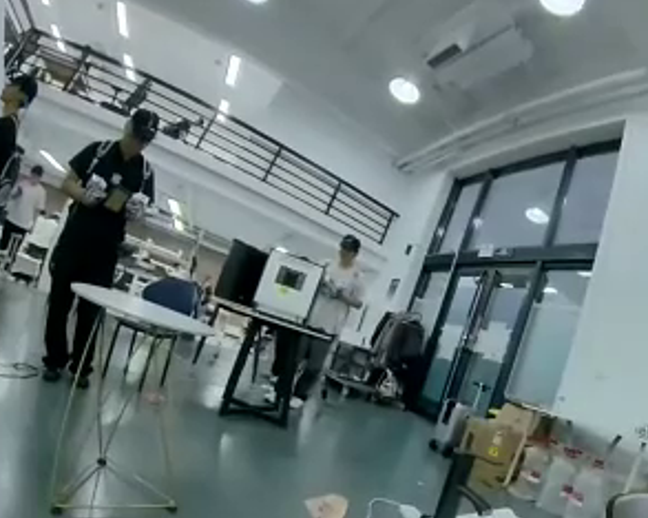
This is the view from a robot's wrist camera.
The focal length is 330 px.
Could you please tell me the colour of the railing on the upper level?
The railing is black.
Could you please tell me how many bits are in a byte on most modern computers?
There are eight bits in a byte.
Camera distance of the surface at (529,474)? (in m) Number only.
1.79
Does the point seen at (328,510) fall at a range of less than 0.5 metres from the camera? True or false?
true
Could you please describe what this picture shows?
It is a tilted view of a bright, high-ceilinged indoor workspace where several people in caps stand near tables and equipment, with a railed upper level above them and glass doors on the right.
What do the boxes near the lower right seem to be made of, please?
They seem to be made of cardboard.
